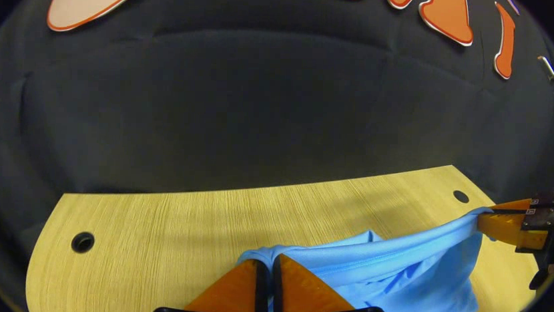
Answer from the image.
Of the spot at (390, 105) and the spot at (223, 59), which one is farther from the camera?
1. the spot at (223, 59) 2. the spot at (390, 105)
2.
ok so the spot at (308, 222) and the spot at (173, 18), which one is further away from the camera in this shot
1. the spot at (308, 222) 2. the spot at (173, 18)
1.
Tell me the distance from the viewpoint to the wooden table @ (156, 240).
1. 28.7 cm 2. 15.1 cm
1.
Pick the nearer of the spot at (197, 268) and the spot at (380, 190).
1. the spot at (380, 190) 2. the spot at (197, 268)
2.
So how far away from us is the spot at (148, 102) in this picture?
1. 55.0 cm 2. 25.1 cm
2.
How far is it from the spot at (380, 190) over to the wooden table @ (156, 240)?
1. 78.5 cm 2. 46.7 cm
2.
